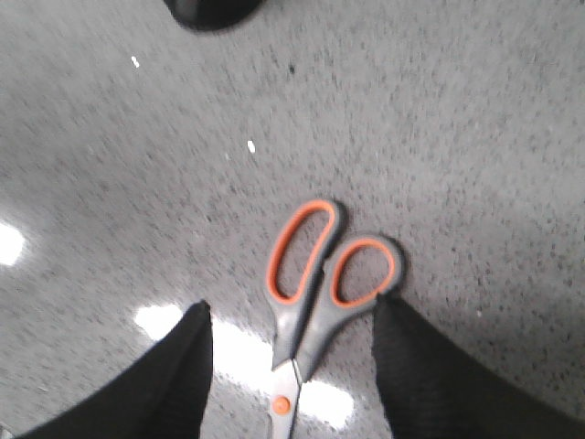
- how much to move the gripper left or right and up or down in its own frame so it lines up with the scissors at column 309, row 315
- 0.3 inches to the right, 3.0 inches down
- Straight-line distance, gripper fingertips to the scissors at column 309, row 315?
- 5.6 inches
